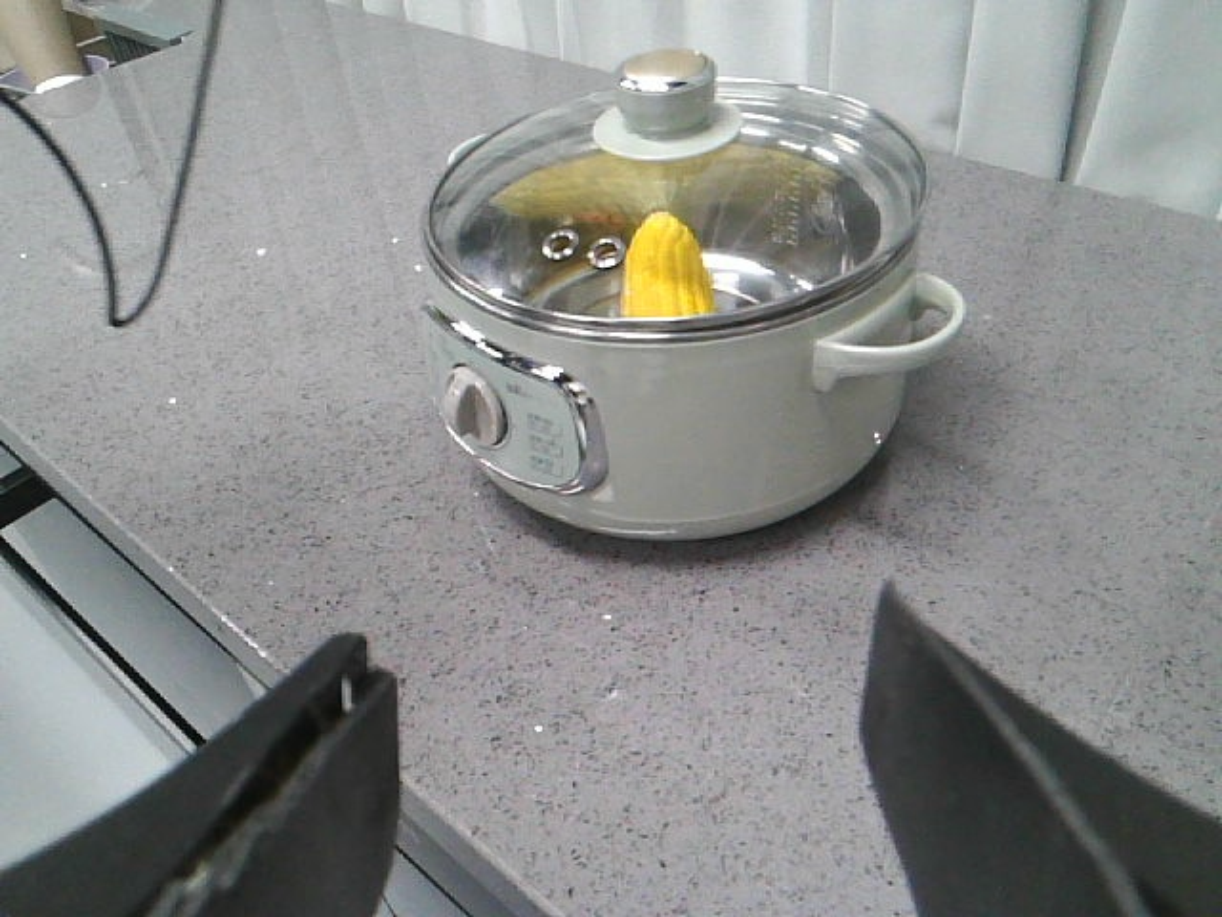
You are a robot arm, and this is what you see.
Prompt: Ignore everything else; how wide is the pot seen at column 634, row 425? In centimeters, please. Just the number.
Response: 22.6

Prompt: Looking at this photo, is the yellow corn seen at column 669, row 285 or the pot seen at column 634, row 425 farther from where the picture was taken?
Response: yellow corn

Prompt: Let me know the length of the lid seen at column 642, row 153. In centimeters, please. Just the number.
Response: 23.4

Prompt: The lid seen at column 642, row 153 — depth? In centimeters, please. Just the number.
Response: 41.6

Prompt: Now find how far the pot seen at column 634, row 425 is from the lid seen at column 642, row 153. In centimeters, please. Just the number.
Response: 12.3

